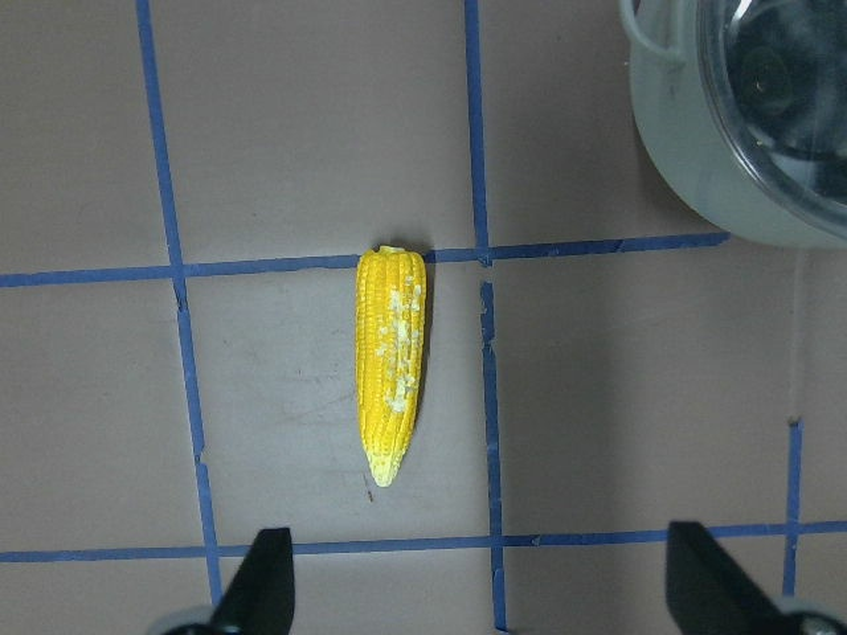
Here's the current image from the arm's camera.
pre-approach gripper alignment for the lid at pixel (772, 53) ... 21.2 cm to the right and 20.5 cm up
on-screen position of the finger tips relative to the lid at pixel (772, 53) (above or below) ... below
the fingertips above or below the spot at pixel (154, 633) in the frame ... above
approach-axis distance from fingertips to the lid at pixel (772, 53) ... 25.8 cm
